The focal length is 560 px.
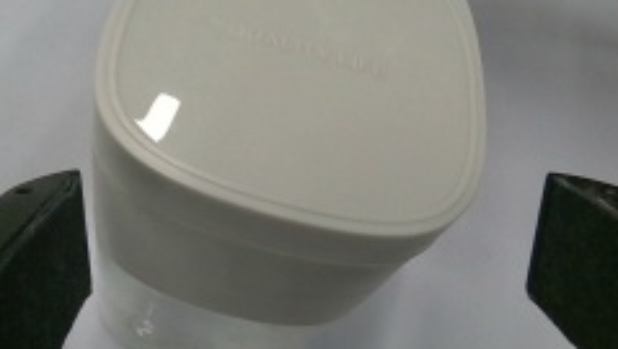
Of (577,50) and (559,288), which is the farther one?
(577,50)

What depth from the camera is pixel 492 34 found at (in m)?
0.314

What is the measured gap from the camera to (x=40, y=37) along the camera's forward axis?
0.755 feet

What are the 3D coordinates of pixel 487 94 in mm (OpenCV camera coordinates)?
(87, -39, 290)

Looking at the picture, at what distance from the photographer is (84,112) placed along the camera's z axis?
0.715ft

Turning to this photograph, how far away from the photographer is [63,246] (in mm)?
86

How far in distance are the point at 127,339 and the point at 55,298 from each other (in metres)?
0.099

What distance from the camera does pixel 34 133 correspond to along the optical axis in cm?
20.7

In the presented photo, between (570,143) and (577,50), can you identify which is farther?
(577,50)

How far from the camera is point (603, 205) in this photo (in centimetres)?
9.1

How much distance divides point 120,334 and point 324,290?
0.099m

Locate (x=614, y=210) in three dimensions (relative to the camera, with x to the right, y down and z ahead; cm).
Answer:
(4.6, 0.6, 8.9)

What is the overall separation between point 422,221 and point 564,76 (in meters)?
0.253

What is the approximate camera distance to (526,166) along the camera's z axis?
27.3 cm

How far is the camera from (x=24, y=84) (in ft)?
0.711

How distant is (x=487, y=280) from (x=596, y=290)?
0.483ft

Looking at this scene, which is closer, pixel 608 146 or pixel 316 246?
pixel 316 246
